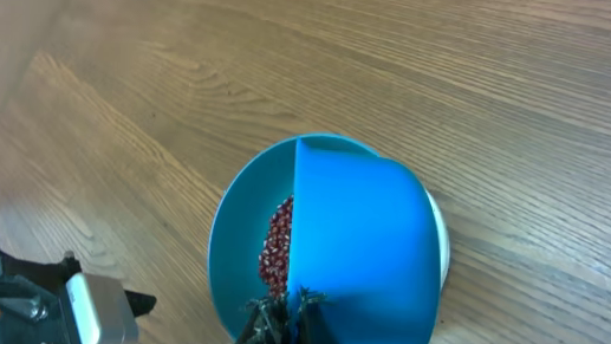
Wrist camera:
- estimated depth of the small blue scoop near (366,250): 0.101 metres
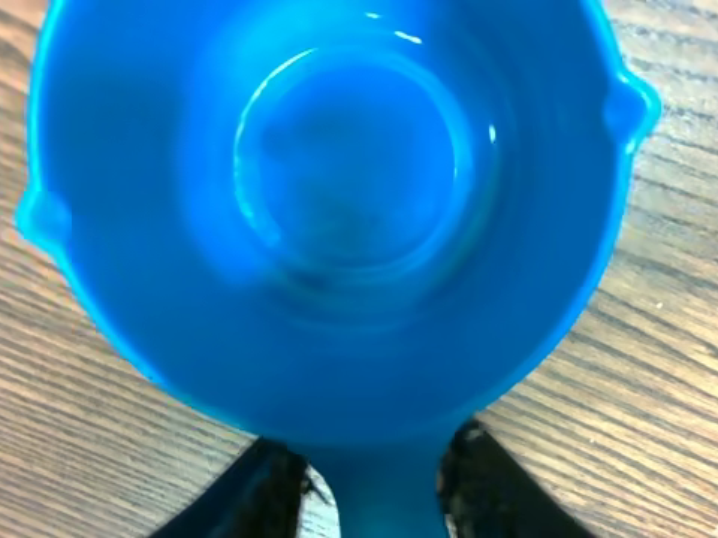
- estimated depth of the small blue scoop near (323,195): 0.106 metres
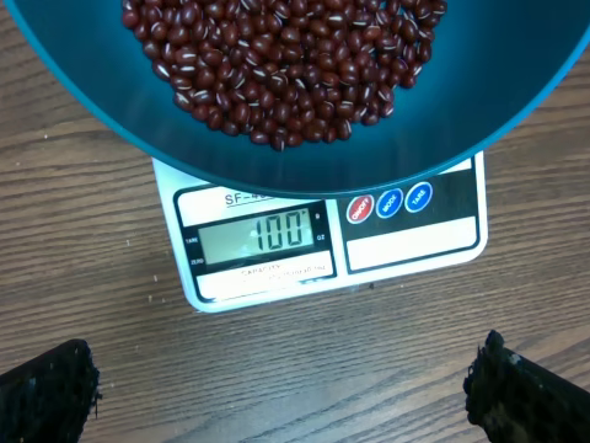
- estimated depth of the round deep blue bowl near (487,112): 0.117 metres
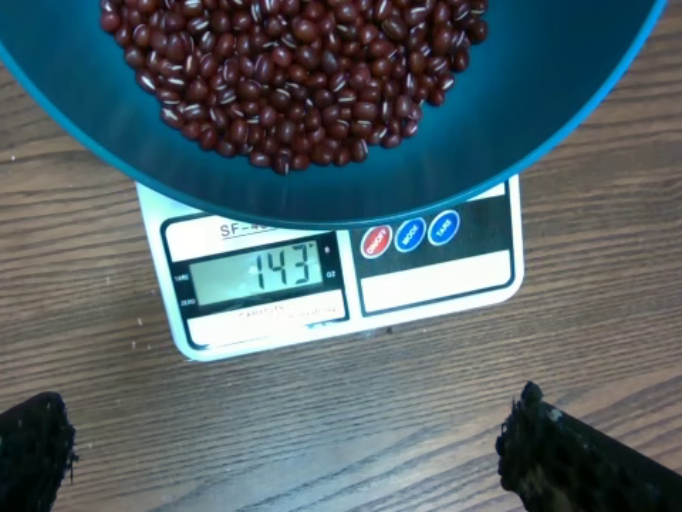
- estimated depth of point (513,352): 0.227 metres
